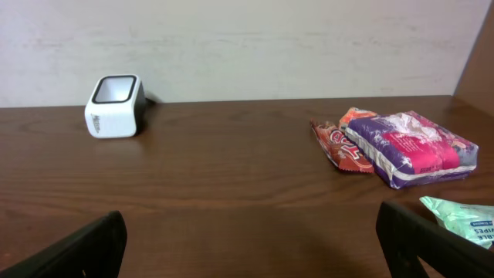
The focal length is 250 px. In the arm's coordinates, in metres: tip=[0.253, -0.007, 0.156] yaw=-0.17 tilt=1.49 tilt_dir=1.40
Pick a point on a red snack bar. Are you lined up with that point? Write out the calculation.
Red snack bar: at (343, 154)
Going straight down, the gripper lands: below the picture
Error right in the picture ≈ 0.144 m
Error up in the picture ≈ 0.249 m
Picture right, in the arm's axes = (cos(yaw), sin(yaw)) = (cos(-0.17), sin(-0.17)) = (0.986, -0.169)
Picture up, in the arm's axes = (-sin(yaw), cos(yaw)) = (0.169, 0.986)
Move = error right × picture right + error up × picture up = 0.144 × (0.986, -0.169) + 0.249 × (0.169, 0.986) = (0.184, 0.221) m
Target = tip + move = (0.253, -0.007) + (0.184, 0.221) = (0.437, 0.214) m
Distance to move = √(0.184² + 0.221²) = 0.288 m
Lined up (within 0.02 m)? 0.288 ≥ 0.02, so no
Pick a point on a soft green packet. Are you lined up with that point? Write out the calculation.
Soft green packet: at (467, 219)
Going straight down, the gripper lands: below the picture
Error right in the picture ≈ 0.223 m
Error up in the picture ≈ 0.114 m
Picture right, in the arm's axes = (cos(yaw), sin(yaw)) = (cos(-0.17), sin(-0.17)) = (0.986, -0.169)
Picture up, in the arm's axes = (-sin(yaw), cos(yaw)) = (0.169, 0.986)
Move = error right × picture right + error up × picture up = 0.223 × (0.986, -0.169) + 0.114 × (0.169, 0.986) = (0.239, 0.075) m
Target = tip + move = (0.253, -0.007) + (0.239, 0.075) = (0.492, 0.068) m
Distance to move = √(0.239² + 0.075²) = 0.250 m
Lined up (within 0.02 m)? 0.250 ≥ 0.02, so no
